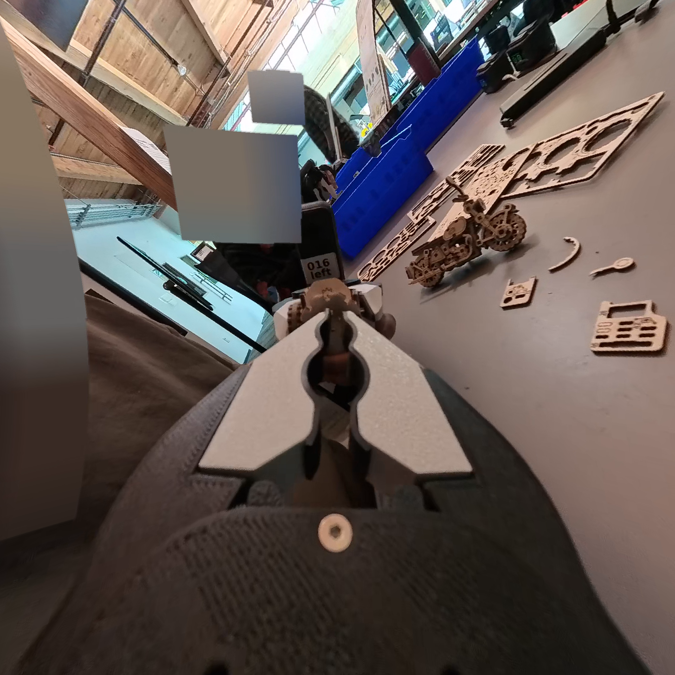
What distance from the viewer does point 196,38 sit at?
13.630ft

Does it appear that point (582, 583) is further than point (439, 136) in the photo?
No

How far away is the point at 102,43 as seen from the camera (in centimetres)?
258.8

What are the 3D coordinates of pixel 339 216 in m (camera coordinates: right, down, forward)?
(0.004, -0.271, 0.631)

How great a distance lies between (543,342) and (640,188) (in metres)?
0.142

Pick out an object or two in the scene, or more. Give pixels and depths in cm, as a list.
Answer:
- blue bin (383, 182): 61.8 cm
- finished wooden motorcycle model (467, 241): 28.8 cm

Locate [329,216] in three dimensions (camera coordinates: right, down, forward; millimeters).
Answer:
(-8, -120, 279)

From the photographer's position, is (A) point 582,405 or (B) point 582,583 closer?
(B) point 582,583

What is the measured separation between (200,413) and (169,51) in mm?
5947

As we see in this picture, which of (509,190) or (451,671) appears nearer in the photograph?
(451,671)

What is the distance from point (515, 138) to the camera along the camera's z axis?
0.422 meters

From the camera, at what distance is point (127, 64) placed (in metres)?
3.461

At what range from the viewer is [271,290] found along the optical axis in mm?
1322

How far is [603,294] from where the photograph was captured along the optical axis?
18.2 centimetres

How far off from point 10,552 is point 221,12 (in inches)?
254.81

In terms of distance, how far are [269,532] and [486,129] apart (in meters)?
0.722

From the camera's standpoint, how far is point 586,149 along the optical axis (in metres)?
0.283

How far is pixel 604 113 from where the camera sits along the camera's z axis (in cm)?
29.7
